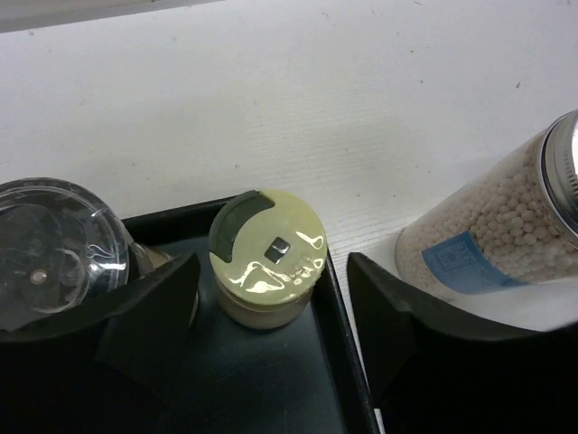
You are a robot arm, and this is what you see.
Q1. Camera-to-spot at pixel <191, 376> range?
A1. That's 8.7 inches.

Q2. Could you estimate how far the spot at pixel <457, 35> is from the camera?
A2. 12.4 inches from the camera.

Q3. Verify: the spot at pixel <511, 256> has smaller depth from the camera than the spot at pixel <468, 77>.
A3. Yes

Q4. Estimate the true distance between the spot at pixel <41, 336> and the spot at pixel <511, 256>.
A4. Somewhere around 6.4 inches.

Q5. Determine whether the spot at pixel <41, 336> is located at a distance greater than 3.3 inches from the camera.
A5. No

